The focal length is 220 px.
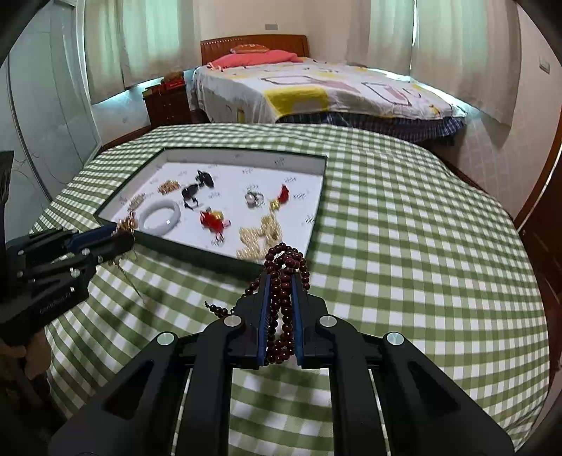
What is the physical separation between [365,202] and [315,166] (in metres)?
0.097

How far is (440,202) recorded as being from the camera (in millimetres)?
300

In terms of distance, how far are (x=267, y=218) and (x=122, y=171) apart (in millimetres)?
412

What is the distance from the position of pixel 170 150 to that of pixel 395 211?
430 mm

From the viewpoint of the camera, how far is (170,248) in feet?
0.734

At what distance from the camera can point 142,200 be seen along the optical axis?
1.027ft

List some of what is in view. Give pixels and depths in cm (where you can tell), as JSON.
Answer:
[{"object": "green checked cloth", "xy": [403, 245], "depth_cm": 24.2}, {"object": "dark red bead string", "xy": [285, 280]}]

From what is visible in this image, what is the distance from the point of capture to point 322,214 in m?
0.282

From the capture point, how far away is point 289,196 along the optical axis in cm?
30.6

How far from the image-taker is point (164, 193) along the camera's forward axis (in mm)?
323

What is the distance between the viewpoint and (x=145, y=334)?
17.0 centimetres

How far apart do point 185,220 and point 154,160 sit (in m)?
0.196

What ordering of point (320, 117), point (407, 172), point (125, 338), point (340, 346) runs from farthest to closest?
point (320, 117) → point (407, 172) → point (125, 338) → point (340, 346)

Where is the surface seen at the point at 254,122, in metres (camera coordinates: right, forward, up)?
(-0.086, 0.649, 0.340)

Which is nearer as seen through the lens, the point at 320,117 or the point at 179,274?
the point at 179,274

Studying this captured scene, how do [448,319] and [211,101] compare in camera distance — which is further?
[211,101]

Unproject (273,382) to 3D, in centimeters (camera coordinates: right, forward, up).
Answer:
(-0.6, 14.7, -13.1)

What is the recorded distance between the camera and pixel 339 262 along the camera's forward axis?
22.9cm
